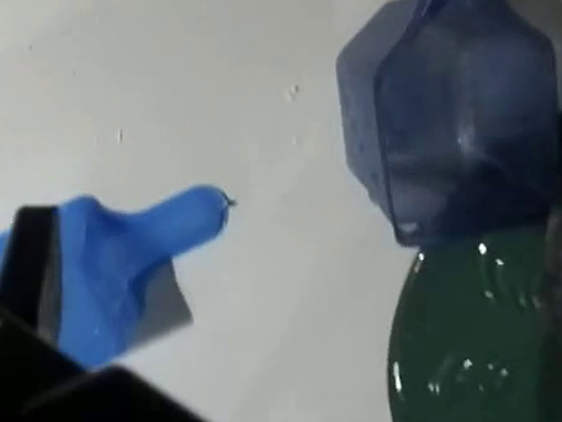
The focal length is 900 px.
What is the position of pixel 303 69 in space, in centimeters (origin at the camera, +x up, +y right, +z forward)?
(6.0, 0.9, 38.4)

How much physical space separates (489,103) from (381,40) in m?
0.044

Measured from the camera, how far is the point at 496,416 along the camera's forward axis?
43.1 cm

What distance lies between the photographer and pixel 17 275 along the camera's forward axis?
128mm

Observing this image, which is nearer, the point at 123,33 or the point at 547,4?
the point at 123,33

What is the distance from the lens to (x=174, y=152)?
0.381 metres

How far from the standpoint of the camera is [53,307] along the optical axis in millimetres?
143

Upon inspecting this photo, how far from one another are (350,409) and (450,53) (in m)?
0.184

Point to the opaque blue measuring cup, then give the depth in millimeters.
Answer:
(104, 267), 361 millimeters

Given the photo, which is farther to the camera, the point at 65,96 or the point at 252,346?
the point at 252,346

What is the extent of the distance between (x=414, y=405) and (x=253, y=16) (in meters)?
0.191

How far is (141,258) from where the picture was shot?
0.383m

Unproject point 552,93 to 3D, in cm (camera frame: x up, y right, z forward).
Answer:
(4.4, 9.7, 34.6)

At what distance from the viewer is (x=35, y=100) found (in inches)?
14.17

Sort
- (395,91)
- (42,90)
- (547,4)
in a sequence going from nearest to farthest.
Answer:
(395,91) → (42,90) → (547,4)

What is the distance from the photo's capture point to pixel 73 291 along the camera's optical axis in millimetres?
340

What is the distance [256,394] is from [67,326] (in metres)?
0.115

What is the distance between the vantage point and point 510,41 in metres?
0.333
